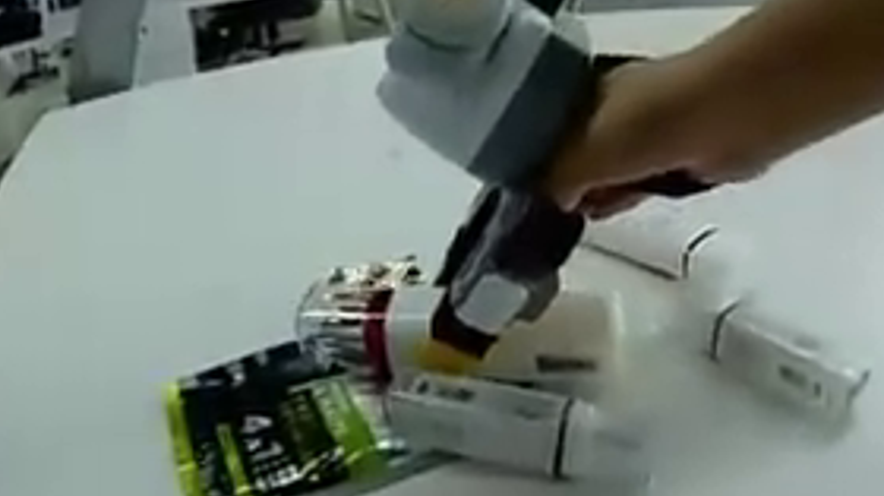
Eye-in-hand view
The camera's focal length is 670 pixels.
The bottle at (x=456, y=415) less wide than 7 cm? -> yes
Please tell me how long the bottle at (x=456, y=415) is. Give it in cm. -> 11.8
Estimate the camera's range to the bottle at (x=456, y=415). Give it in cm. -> 28.6
